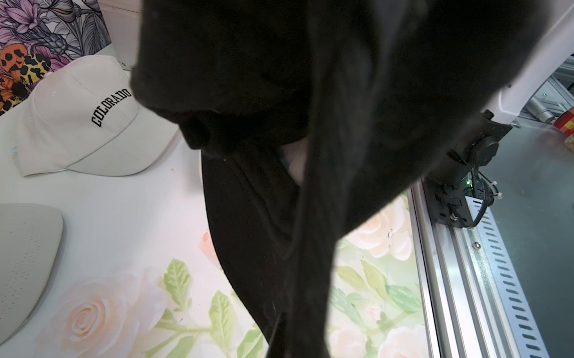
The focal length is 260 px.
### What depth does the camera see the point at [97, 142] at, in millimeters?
426 millimeters

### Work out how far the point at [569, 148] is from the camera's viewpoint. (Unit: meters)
0.592 meters

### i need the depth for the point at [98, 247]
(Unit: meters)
0.342 meters

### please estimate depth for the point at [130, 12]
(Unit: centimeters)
50.4 centimeters

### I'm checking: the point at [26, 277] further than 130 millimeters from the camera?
yes

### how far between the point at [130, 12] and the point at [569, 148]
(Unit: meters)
0.990 meters

